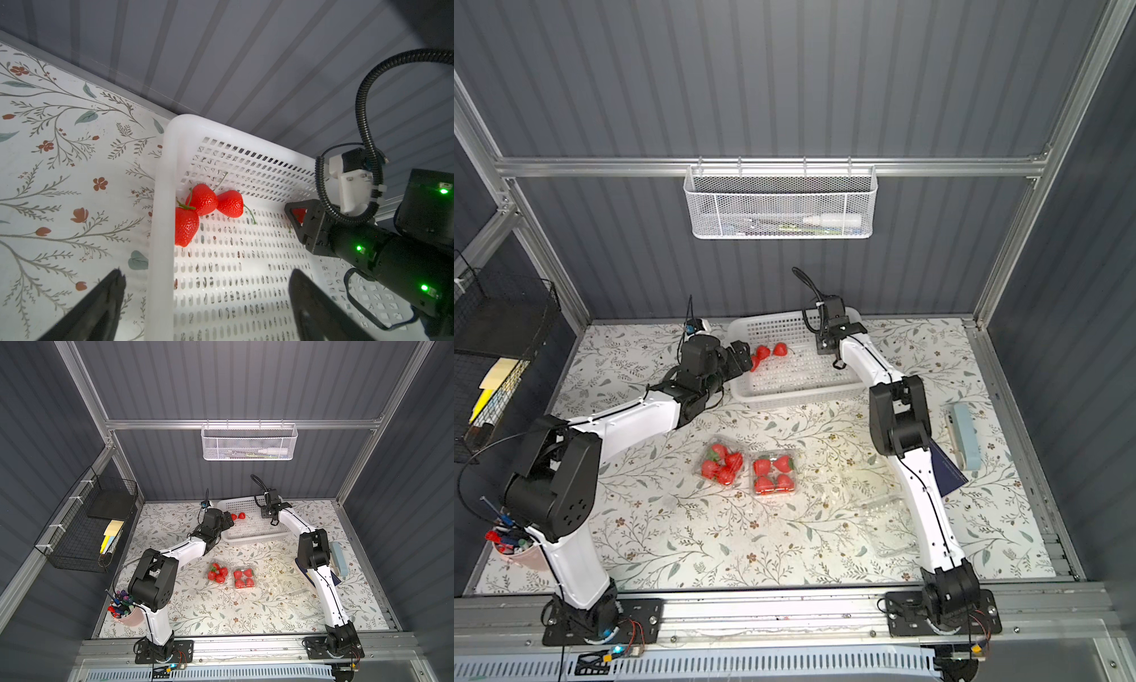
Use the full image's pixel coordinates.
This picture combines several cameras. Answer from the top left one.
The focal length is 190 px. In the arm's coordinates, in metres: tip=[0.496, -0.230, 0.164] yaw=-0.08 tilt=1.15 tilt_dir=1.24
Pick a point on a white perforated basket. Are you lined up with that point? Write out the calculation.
White perforated basket: at (166, 165)
Going straight down, the gripper lands at: (173, 287)
Gap right in the image ≈ -0.017 m
Gap up in the image ≈ 0.083 m
Image right, in the arm's axes = (cos(yaw), sin(yaw)) = (cos(-0.08), sin(-0.08)) = (0.997, -0.080)
Image up, in the arm's axes = (-sin(yaw), cos(yaw)) = (0.080, 0.997)
Move = gap right · image right + gap up · image up = -0.017 · (0.997, -0.080) + 0.083 · (0.080, 0.997) = (-0.010, 0.084) m
Target = tip + move = (0.496, -0.230) + (-0.010, 0.084) = (0.486, -0.146) m
Distance to move = √((-0.010)² + 0.084²) = 0.085 m
Lined up (within 0.02 m)? 0.085 ≥ 0.02, so no
